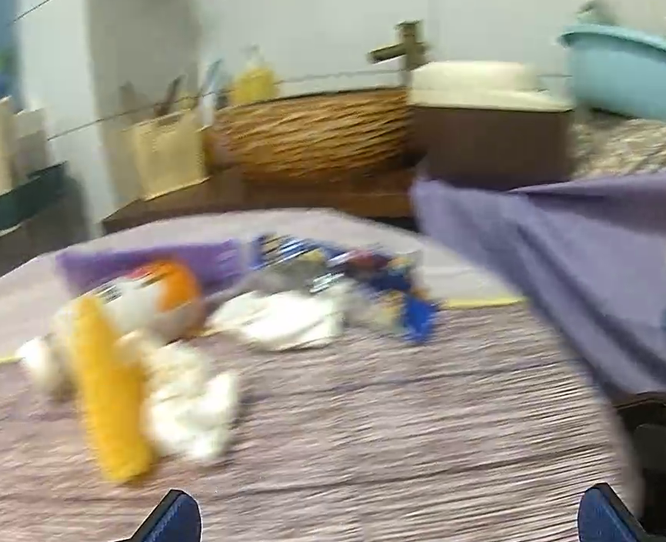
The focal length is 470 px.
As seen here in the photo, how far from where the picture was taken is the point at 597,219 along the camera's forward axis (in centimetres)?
56.1

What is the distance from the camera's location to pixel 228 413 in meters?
0.25

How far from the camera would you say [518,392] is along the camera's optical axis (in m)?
0.26

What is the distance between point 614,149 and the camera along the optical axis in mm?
616

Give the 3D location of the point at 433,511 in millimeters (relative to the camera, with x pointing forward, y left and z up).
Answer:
(189, -44, -107)

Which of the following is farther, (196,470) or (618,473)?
(196,470)

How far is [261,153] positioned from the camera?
0.76 m

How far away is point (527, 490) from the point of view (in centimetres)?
19.1

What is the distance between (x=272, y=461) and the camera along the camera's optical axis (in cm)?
22.9

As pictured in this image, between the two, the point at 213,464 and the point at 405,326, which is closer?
the point at 213,464

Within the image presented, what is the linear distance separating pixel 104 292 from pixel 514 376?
0.928 ft

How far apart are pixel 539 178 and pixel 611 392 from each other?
32.0 cm

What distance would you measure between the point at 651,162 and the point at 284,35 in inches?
33.68

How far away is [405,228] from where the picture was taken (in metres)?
0.69

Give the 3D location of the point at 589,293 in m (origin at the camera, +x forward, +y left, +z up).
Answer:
(0.558, -0.335, -0.020)

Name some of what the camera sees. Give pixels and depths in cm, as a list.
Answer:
- wicker basket [311,135]: 71.0 cm
- teal basin [649,69]: 57.5 cm
- yellow wrapper [111,393]: 21.9 cm

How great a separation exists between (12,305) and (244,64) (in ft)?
2.72
